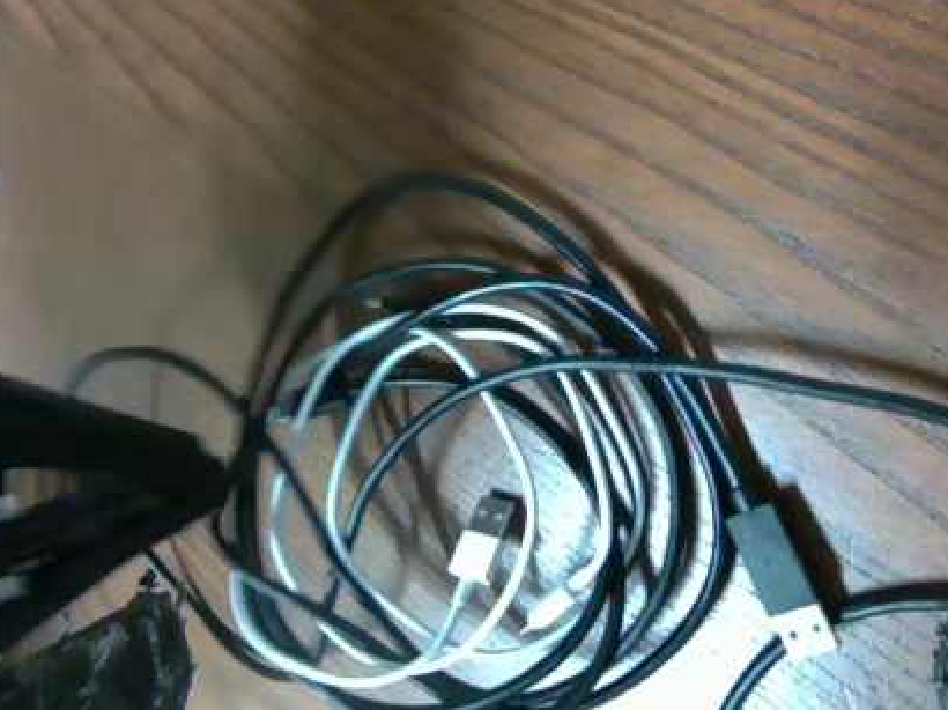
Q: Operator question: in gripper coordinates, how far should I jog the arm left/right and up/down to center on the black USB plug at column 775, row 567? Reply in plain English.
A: You'd move 56 millimetres to the right and 47 millimetres down.
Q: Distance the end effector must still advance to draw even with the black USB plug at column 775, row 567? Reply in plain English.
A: Close to 80 millimetres.
